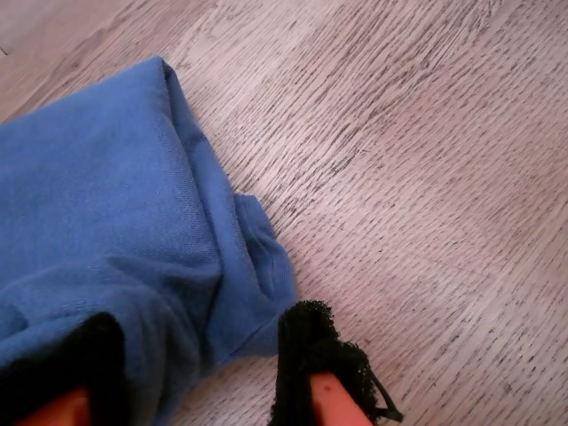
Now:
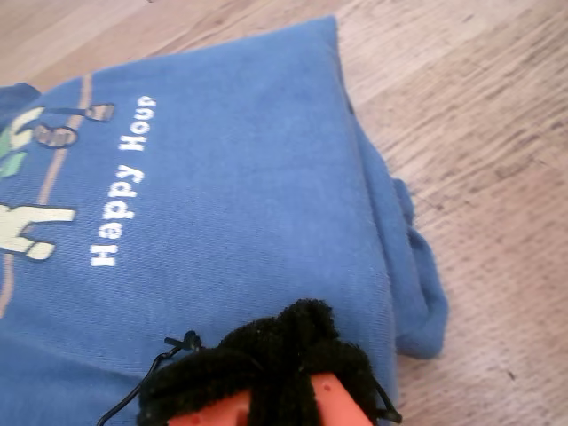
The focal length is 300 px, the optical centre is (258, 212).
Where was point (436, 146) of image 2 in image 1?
[282, 155]
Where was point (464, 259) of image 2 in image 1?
[317, 250]
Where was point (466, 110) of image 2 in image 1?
[301, 116]
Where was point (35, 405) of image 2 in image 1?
out of view
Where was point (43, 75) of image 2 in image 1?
out of view
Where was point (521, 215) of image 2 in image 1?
[354, 201]
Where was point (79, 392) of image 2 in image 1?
out of view
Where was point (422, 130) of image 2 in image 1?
[270, 142]
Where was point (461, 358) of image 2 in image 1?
hidden
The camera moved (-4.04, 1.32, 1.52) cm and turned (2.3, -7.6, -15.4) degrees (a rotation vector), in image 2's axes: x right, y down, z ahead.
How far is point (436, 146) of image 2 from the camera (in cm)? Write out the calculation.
Same point in image 1: (282, 155)
Lens distortion: small
Corrected for the turn = (282, 155) rotated by (-2.3, 7.6, 15.4) degrees = (335, 180)
Disparity in x = 335 − 436 = -101 px
Pixels from centre = 335 − 258 = 77 px
Depth = (focal length × move right − pixels from centre × move ahead) / disparity = (300 × (-4.04) − 77 × 1.52) / (-101) = (-1212 − 117.04) / (-101) = -1329.04 / (-101) = 13.2 cm
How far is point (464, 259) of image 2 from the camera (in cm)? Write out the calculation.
Same point in image 1: (317, 250)
Lens distortion: small
Corrected for the turn = (317, 250) rotated by (-2.3, 7.6, 15.4) degrees = (345, 284)
Disparity in x = 345 − 464 = -119 px
Pixels from centre = 345 − 258 = 87 px
Depth = (focal length × move right − pixels from centre × move ahead) / disparity = (300 × (-4.04) − 87 × 1.52) / (-119) = (-1212 − 132.24) / (-119) = -1344.24 / (-119) = 11.3 cm
